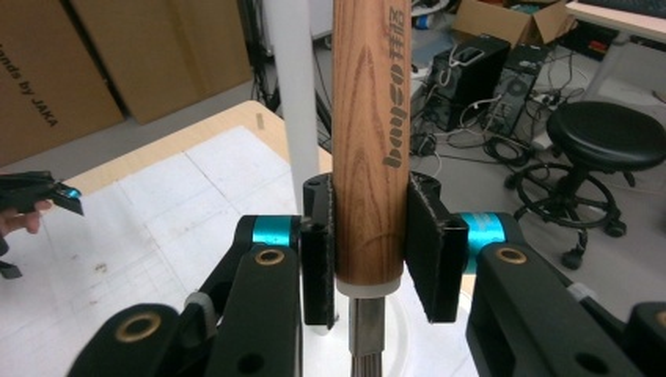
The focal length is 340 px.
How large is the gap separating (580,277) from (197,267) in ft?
4.17

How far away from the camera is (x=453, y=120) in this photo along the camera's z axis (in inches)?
66.36

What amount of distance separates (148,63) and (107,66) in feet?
0.59

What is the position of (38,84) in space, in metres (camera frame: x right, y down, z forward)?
(-1.332, -0.478, 1.537)

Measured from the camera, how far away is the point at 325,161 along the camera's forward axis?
2.116 ft

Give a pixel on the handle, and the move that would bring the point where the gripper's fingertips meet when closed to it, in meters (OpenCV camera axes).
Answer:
[369, 134], offset (0.001, -0.022, -0.026)

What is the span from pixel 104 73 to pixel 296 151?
2.02 metres

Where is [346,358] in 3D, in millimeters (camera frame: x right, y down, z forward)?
(17, 192, 383)

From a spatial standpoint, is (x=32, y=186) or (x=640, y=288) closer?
(x=32, y=186)

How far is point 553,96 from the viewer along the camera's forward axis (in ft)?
6.06

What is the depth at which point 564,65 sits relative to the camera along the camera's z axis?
87.65 inches

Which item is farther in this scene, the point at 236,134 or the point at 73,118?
the point at 73,118

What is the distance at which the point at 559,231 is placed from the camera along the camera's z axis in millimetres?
1301

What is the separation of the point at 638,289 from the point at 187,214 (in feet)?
4.66

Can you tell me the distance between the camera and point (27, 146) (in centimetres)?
163.6

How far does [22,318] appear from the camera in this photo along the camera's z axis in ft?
1.45

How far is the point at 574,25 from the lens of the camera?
2.27m

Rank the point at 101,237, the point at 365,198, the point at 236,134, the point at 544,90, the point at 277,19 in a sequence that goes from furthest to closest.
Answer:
the point at 544,90 → the point at 236,134 → the point at 101,237 → the point at 277,19 → the point at 365,198
